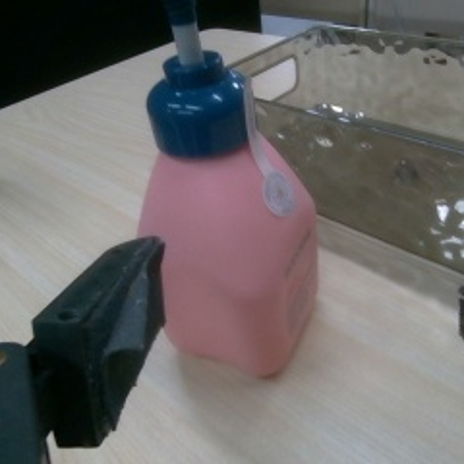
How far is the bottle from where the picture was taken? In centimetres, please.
14.7 centimeters
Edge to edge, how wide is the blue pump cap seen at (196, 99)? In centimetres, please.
3.2 centimeters
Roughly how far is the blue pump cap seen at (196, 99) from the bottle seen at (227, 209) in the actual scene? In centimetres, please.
3.8 centimeters
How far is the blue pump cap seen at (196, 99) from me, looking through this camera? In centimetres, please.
13.5 centimeters
